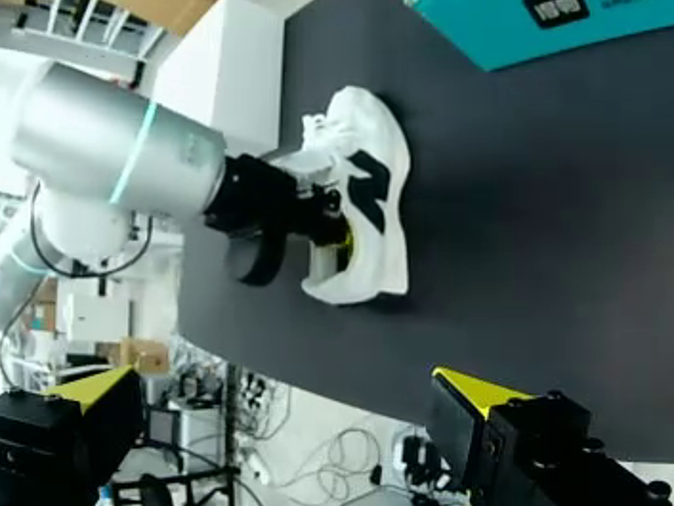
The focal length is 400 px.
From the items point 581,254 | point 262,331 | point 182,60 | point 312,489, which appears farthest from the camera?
point 312,489

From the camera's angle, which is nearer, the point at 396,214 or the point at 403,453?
the point at 396,214

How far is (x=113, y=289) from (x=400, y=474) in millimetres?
3796

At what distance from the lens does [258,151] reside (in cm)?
72.6

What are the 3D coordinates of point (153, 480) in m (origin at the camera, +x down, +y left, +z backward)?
(1.182, 0.891, -1.674)

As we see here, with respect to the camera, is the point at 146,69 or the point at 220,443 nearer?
the point at 220,443

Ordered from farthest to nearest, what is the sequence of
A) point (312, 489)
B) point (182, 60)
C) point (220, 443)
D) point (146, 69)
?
point (146, 69) → point (220, 443) → point (312, 489) → point (182, 60)

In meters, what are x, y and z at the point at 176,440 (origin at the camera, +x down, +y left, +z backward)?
(1.022, 0.829, -1.886)

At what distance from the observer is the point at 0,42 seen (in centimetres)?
327.2

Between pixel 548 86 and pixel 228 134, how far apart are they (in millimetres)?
498

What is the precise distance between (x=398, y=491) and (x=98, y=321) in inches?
134.05

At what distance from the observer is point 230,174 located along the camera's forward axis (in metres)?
0.351

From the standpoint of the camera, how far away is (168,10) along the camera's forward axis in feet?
10.019

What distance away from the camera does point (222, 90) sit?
0.625 metres

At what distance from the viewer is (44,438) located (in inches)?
2.36

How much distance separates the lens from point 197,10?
3.070 meters

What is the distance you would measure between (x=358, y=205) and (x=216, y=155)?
0.183 meters

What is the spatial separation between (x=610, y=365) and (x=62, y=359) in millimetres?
4981

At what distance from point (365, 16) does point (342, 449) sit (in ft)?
4.977

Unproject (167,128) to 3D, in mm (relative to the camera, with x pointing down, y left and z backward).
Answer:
(-101, 137, -298)

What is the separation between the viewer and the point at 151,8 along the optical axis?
2998 mm

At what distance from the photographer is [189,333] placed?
90.7 centimetres
